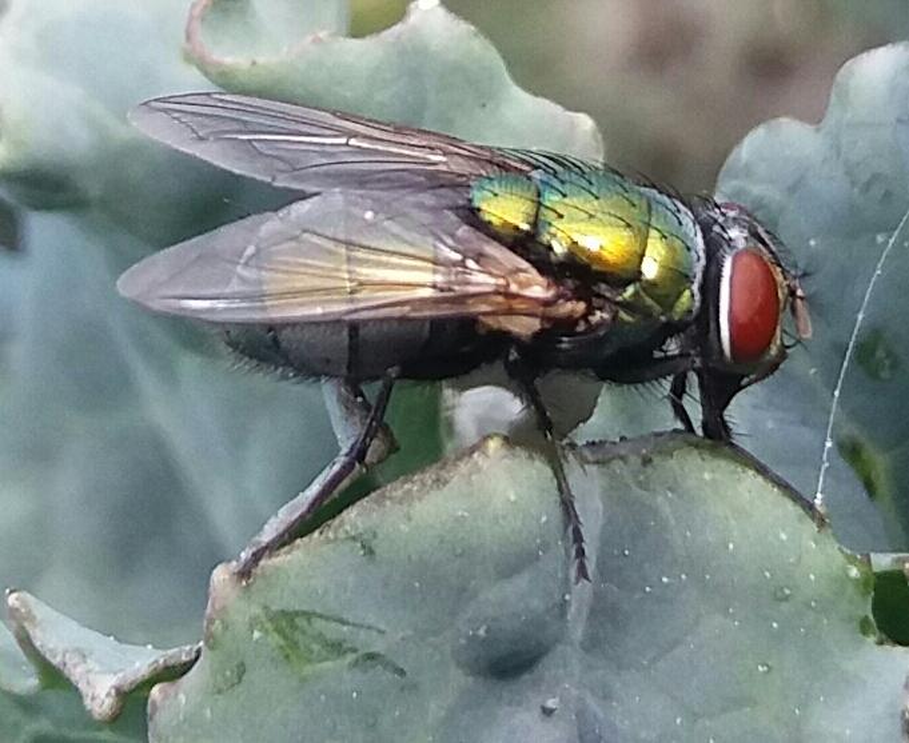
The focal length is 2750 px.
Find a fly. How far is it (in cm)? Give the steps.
Position in the image: (459, 274)
Edge pixels: (139, 263), (806, 322)
Size in pixels = √((806 - 139)² + (322 - 263)²) = 670 px
Actual size ≈ 1.1 cm
Distance from the camera = focal length × actual size / size in pixels = 2750 × 1.1 / 670 = 4.5 cm
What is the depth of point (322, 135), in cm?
4.6
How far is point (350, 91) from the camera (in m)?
0.045
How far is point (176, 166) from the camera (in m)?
0.046
